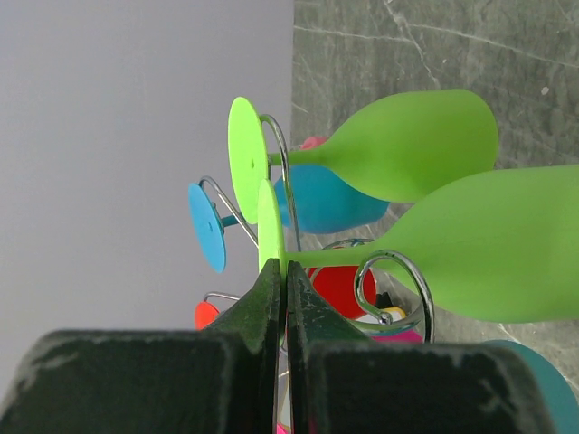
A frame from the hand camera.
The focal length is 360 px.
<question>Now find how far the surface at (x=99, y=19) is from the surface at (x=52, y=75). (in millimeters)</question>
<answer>113 millimeters</answer>
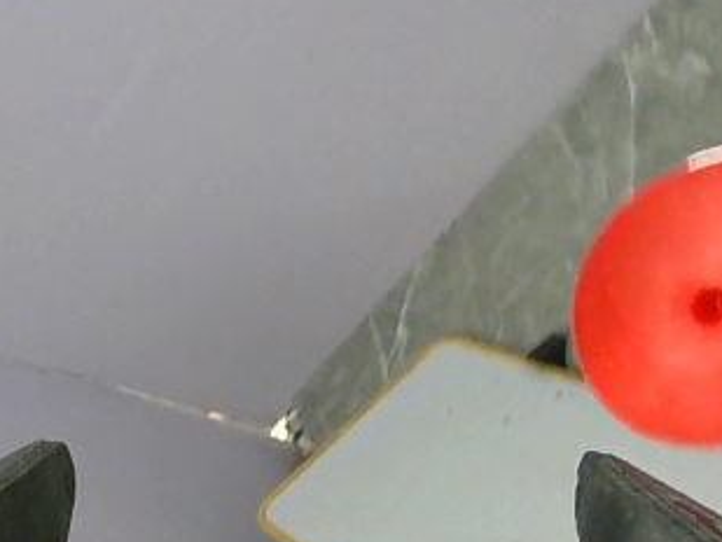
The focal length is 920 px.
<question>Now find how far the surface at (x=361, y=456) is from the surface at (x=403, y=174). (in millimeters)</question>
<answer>235 millimeters</answer>
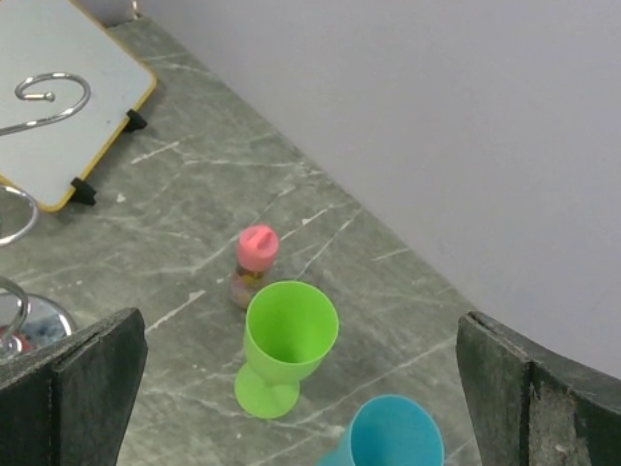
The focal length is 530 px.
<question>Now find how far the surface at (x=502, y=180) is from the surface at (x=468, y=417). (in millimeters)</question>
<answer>284 millimeters</answer>
